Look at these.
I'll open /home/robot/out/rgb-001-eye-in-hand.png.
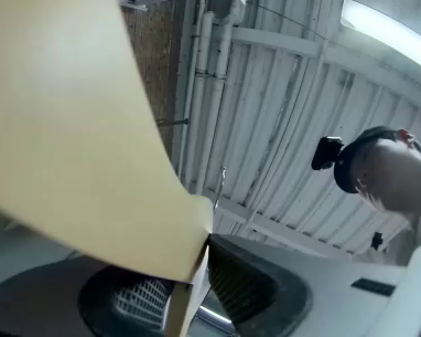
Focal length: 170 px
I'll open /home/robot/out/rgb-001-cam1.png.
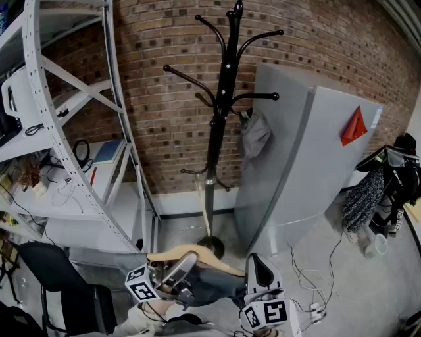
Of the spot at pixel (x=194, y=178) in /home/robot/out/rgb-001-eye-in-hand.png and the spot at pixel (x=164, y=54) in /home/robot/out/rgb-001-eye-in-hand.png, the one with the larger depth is the spot at pixel (x=194, y=178) in /home/robot/out/rgb-001-eye-in-hand.png.
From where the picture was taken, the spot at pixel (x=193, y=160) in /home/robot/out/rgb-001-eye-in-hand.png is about 1.8m away.
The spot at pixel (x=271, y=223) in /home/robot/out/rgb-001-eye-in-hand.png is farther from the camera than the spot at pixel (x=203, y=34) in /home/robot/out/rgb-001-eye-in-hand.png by 1.0m.
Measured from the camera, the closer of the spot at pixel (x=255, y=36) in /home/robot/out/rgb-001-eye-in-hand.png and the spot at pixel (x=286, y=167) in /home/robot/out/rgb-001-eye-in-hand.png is the spot at pixel (x=255, y=36) in /home/robot/out/rgb-001-eye-in-hand.png.
